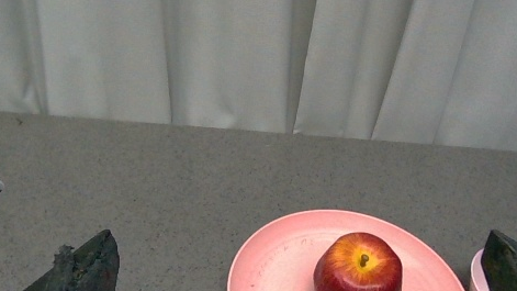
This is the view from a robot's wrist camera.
Prompt: Robot, how far up or down in your own frame do you need to shift to line up with the apple, in m? Round it.
Response: 0.20 m down

Prompt: How much lateral travel brings the tool tip in line with the apple, in m? Round it.
Response: 0.08 m to the right

Prompt: Tell me the along-axis distance from the gripper's tips to the apple. Measure in m. Round it.
Response: 0.20 m

